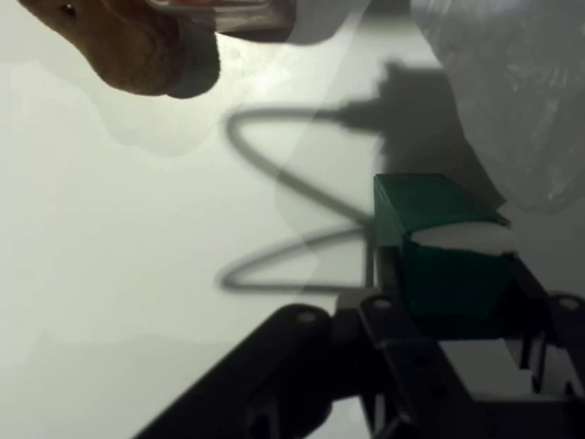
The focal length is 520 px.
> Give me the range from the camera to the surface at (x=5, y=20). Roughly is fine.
I'd estimate 26 centimetres.
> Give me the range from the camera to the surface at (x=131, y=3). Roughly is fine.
I'd estimate 20 centimetres.
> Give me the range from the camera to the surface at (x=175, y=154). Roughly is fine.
I'd estimate 26 centimetres.
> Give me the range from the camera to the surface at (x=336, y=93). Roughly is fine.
I'd estimate 25 centimetres.
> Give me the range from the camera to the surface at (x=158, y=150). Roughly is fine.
I'd estimate 26 centimetres.
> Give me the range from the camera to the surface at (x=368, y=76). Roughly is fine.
I'd estimate 24 centimetres.
